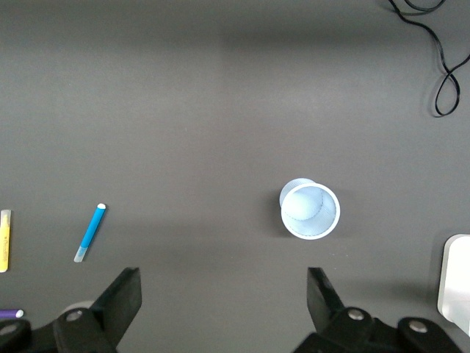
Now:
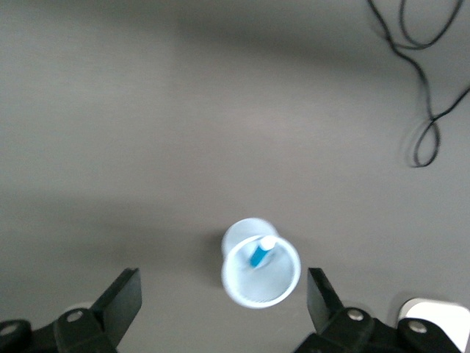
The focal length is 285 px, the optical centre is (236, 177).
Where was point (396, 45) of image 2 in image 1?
[404, 15]
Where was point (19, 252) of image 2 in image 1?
[132, 223]
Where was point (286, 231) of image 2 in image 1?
[328, 185]
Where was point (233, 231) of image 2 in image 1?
[285, 189]
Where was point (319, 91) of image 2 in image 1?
[341, 67]
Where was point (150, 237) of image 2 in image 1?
[222, 202]
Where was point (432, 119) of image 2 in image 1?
[448, 72]
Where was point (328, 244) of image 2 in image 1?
[367, 193]
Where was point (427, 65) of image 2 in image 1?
[436, 26]
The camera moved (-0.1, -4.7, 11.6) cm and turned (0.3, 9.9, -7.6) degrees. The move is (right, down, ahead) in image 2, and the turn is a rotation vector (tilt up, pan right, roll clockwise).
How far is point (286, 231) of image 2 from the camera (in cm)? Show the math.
Match in image 1: (328, 185)
Lens distortion: small
Without the rotation = (328, 185) rotated by (-0.3, -9.9, 7.6) degrees = (274, 195)
Shift in y = 195 − 231 = -36 px
Pixels from centre = 195 − 177 = 18 px
Depth = (focal length × move down − pixels from centre × move ahead) / shift = (285 × (-4.7) − 18 × 11.6) / (-36) = (-1339.5 − 208.8) / (-36) = -1548.3 / (-36) = 43.0 cm
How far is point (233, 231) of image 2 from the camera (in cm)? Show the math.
Match in image 1: (285, 189)
Lens distortion: small
Without the rotation = (285, 189) rotated by (-0.3, -9.9, 7.6) degrees = (233, 193)
Shift in y = 193 − 231 = -38 px
Pixels from centre = 193 − 177 = 16 px
Depth = (focal length × move down − pixels from centre × move ahead) / shift = (285 × (-4.7) − 16 × 11.6) / (-38) = (-1339.5 − 185.6) / (-38) = -1525.1 / (-38) = 40.1 cm
